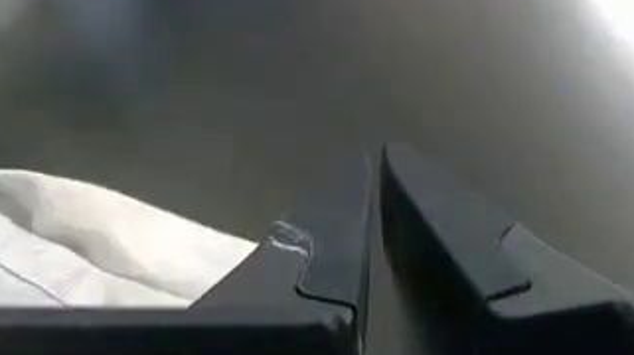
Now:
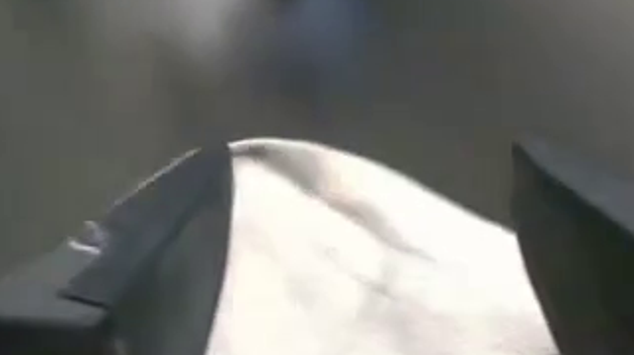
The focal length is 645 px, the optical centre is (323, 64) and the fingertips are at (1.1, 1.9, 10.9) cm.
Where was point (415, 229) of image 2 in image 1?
[144, 255]
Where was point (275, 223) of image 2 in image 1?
out of view
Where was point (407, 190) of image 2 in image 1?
[141, 215]
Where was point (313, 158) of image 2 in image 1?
[31, 190]
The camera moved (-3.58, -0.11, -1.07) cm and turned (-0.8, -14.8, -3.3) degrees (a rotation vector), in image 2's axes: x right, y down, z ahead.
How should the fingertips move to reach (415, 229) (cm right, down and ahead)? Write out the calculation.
Same point in image 1: (144, 255)
Lens distortion: small
Without the rotation = (144, 255) rotated by (0.8, 14.8, 3.3) degrees = (305, 233)
Parallax in x = 305 - 415 = -110 px
Pixels from centre = 305 - 323 = -18 px
Depth = (focal length * move right - pixels from centre * move ahead) / parallax = (645 * (-3.58) - (-18) * (-1.07)) / (-110) = (-2309.1 - 19.26) / (-110) = -2328.36 / (-110) = 21.2 cm
Right of the camera = (x - centre x) * depth / focal length = (415 - 323) * 21.2 / 645 = 3.0 cm
Down from the camera = (y - centre y) * depth / focal length = (229 - 64) * 21.2 / 645 = 5.4 cm
From the fingertips = (right, down, depth) - fingertips = (3.0, 5.4, 21.2) - (1.1, 1.9, 10.9) = (1.9, 3.5, 10.3) cm
Is that point where the fingertips would close? no
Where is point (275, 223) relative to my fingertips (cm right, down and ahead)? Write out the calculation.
Same point in image 1: out of view, so can't triangulate
Depth ≈ 21.9 cm
Right of the camera = (x - centre x) * depth / focal length = (275 - 323) * 21.9 / 645 = -1.6 cm
Down from the camera = (y - centre y) * depth / focal length = (223 - 64) * 21.9 / 645 = 5.4 cm
From the fingertips = (right, down, depth) - fingertips = (-1.6, 5.4, 21.9) - (1.1, 1.9, 10.9) = (-2.7, 3.5, 11.0) cm
Is that point where the fingertips would close? no
